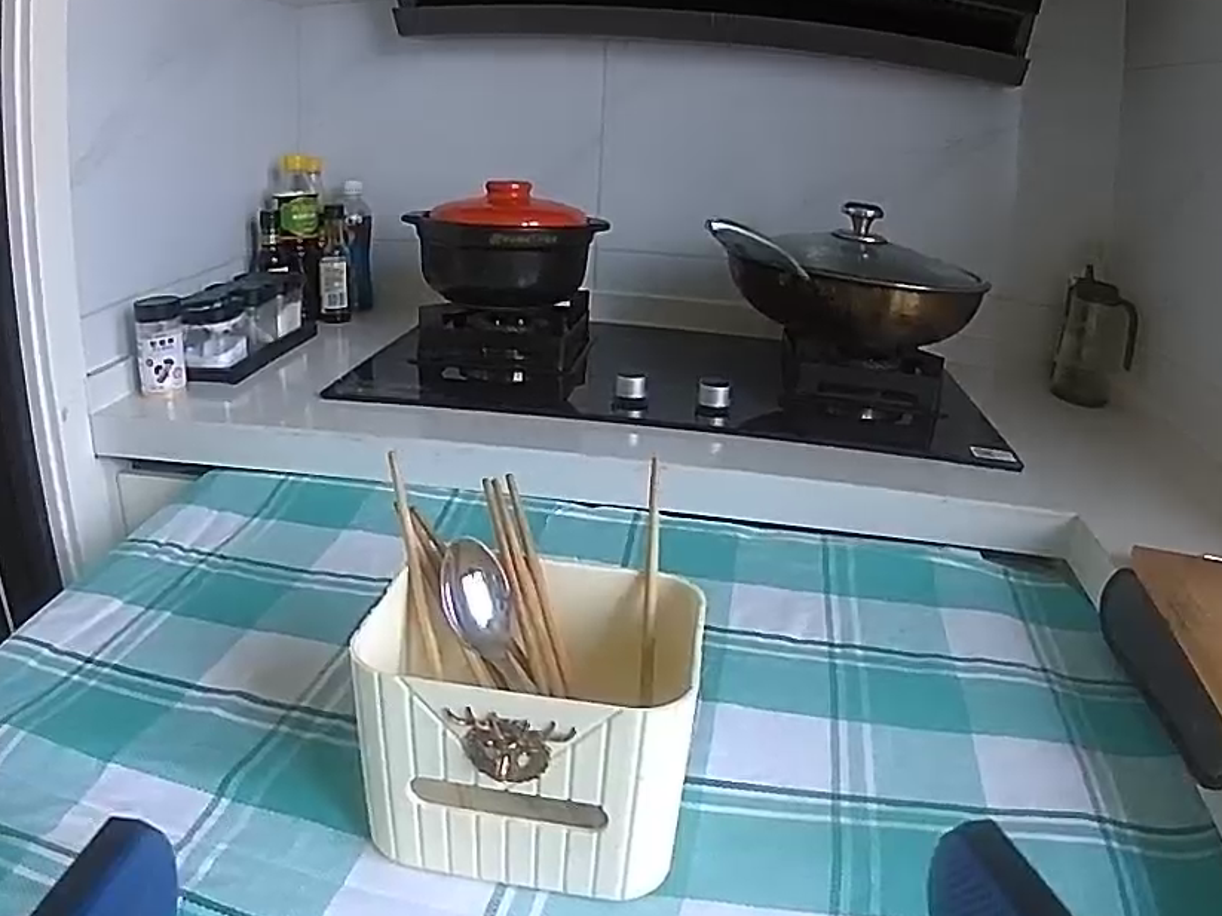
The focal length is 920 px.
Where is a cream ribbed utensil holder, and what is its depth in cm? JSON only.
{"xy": [526, 769], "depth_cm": 41.2}
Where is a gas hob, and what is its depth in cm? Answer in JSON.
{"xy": [685, 388], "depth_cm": 103.5}
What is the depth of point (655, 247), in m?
1.31
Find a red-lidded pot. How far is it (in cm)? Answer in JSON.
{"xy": [507, 250], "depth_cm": 101.1}
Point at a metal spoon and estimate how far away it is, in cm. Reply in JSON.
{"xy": [474, 599], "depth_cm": 48.1}
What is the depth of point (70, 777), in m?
0.50
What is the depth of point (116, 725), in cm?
55.0
